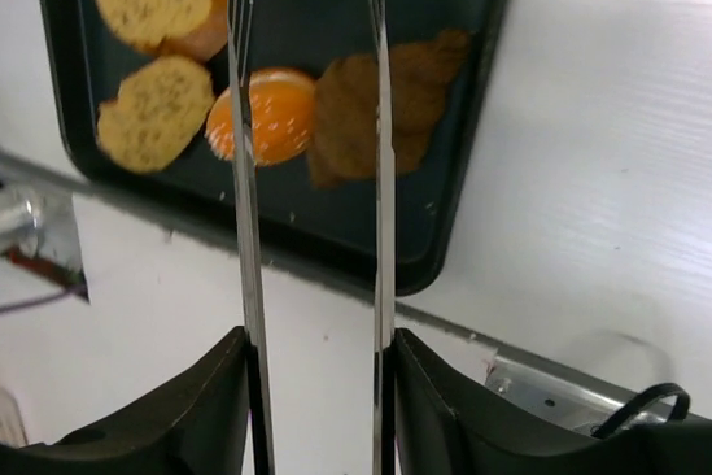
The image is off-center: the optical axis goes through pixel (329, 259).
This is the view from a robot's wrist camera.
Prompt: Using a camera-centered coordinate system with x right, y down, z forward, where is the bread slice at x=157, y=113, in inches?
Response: (-4.8, -4.1, 14.1)

